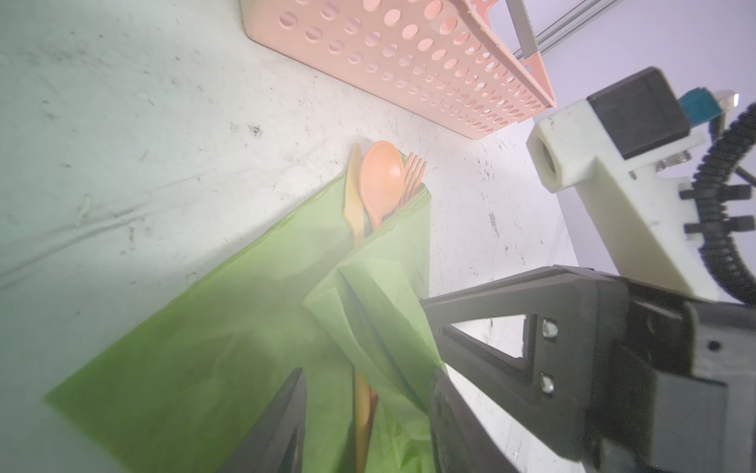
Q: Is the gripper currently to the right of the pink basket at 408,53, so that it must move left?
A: no
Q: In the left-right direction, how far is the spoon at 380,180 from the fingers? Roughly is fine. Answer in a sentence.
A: The lateral move that lines the hand up with the spoon at 380,180 is 8 mm right.
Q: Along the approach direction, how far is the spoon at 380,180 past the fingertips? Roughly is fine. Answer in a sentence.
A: The forward offset of the spoon at 380,180 from the gripper's fingertips along the gripper's axis is 102 mm.
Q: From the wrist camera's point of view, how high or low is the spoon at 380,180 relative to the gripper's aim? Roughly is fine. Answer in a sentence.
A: To bring the jaws onto the spoon at 380,180 vertically in the wrist view, the gripper should travel 41 mm up.
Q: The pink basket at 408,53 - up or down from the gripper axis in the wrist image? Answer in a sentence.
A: To point straight at the pink basket at 408,53, the robot's hand shifts in its camera picture up.
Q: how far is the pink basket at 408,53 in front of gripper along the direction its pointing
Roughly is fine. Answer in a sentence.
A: In the gripper's forward direction, the gap from the tips to the pink basket at 408,53 measures 134 mm.
